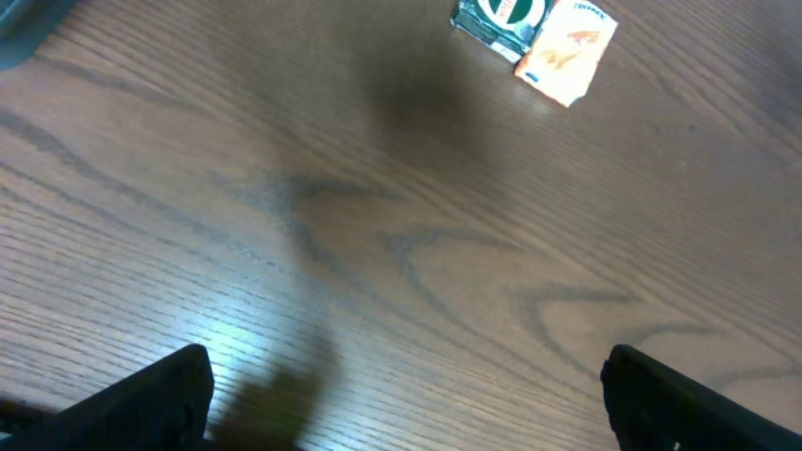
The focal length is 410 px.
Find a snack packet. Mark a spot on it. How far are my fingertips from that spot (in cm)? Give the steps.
Where the fingertips would meet: pixel (399, 370), depth ≈ 9.5 cm
Snack packet: pixel (558, 67), depth ≈ 29.7 cm
Forward = object depth − fingertip depth = 29.7 − 9.5 = 20.2 cm
Right of the fingertips ≈ 11.5 cm
Down from the fingertips ≈ -15.1 cm
Total distance = √(forward² + right² + down²) = √(20.2² + 11.5² + (-15.1)²) = 27.7 cm
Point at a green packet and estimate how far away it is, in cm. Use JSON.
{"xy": [503, 23], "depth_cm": 29.2}
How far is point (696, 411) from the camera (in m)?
0.07
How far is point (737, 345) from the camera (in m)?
0.36
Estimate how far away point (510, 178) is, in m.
0.31
